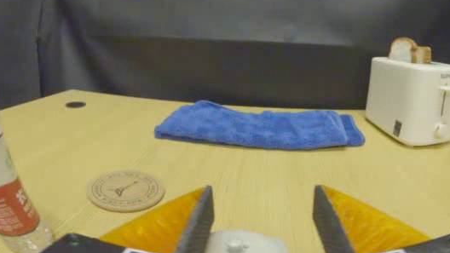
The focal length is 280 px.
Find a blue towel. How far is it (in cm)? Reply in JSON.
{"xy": [204, 121], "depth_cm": 53.3}
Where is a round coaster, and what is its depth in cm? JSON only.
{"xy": [124, 192], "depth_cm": 27.5}
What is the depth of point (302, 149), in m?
0.45
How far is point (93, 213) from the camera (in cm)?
22.6
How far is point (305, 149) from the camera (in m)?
0.45
